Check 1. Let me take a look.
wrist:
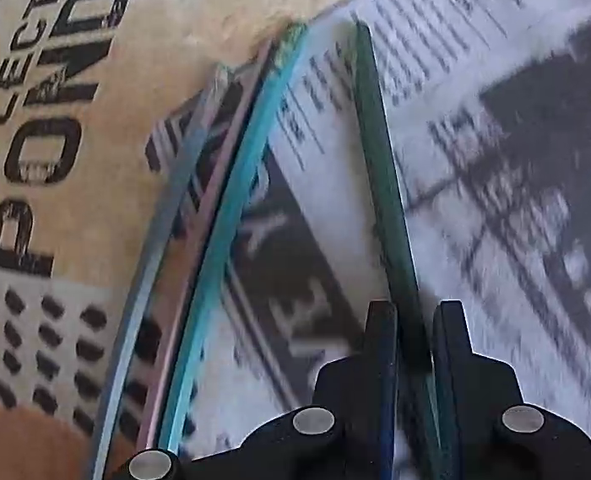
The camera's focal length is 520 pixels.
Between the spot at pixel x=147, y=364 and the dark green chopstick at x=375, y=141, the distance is 3.6 inches.
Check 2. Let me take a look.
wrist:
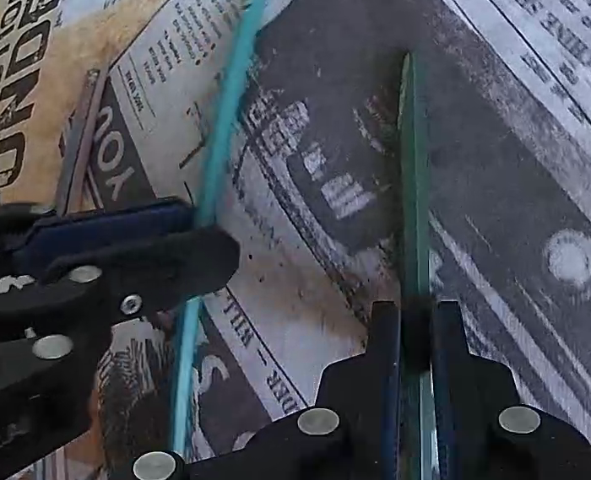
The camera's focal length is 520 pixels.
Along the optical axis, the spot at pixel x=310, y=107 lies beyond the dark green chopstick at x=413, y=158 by 0.8 inches.
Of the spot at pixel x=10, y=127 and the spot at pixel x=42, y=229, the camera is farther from the spot at pixel x=10, y=127.
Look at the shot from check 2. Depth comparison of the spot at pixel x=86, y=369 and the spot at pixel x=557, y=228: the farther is the spot at pixel x=557, y=228.
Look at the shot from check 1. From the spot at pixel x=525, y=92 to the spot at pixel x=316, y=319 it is 3.4 inches.
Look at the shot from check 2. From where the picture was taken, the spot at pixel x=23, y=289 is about 4.0 inches away.
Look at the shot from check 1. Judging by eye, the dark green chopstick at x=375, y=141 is 5.6 inches from the camera.
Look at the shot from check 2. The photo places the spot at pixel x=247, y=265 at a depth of 6.1 inches.
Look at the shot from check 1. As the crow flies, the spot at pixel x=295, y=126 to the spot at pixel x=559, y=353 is 3.8 inches.
